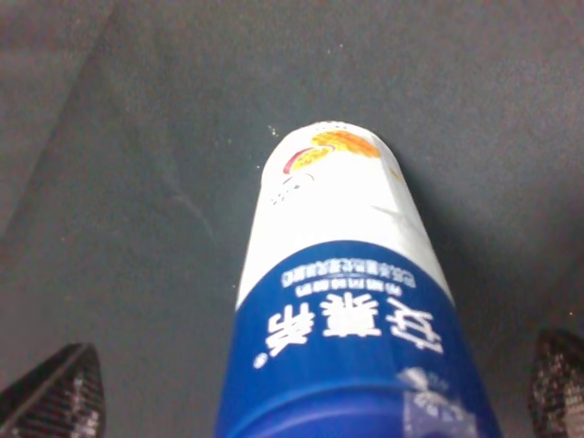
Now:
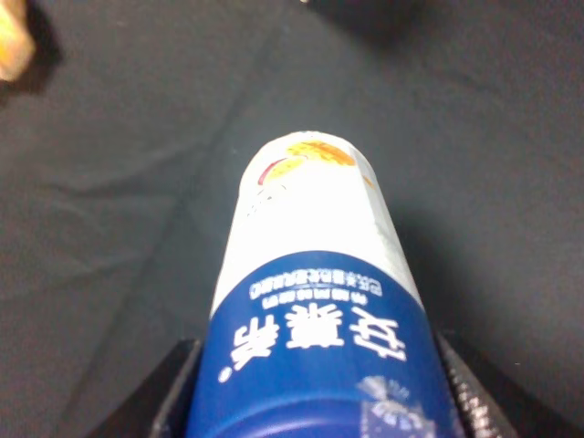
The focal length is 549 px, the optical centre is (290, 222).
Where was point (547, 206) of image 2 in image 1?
out of view
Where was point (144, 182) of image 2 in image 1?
[27, 26]
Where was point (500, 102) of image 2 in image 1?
out of view
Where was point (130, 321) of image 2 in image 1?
[30, 239]
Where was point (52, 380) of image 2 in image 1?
out of view
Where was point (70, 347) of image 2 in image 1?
out of view
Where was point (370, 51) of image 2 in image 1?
out of view
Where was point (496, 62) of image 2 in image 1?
out of view
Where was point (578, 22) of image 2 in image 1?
out of view
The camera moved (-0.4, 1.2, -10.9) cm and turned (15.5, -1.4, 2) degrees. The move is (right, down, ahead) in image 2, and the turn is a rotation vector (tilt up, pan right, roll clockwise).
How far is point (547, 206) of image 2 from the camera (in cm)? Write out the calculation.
Same point in image 1: out of view, so can't triangulate
Depth by eye ≈ 30.4 cm
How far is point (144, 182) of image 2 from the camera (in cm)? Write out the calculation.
Same point in image 1: (27, 26)
Lens distortion: small
With the camera's turn undone = (27, 26) rotated by (-15.5, 1.4, -2) degrees = (53, 192)
Parallax in x = 53 − 144 = -91 px
Pixels from centre = 53 − 290 = -237 px
Depth = (focal length × move right − pixels from centre × move ahead) / parallax = (549 × (-0.4) − (-237) × (-10.9)) / (-91) = (-219.6 − 2583.3) / (-91) = -2802.9 / (-91) = 30.8 cm
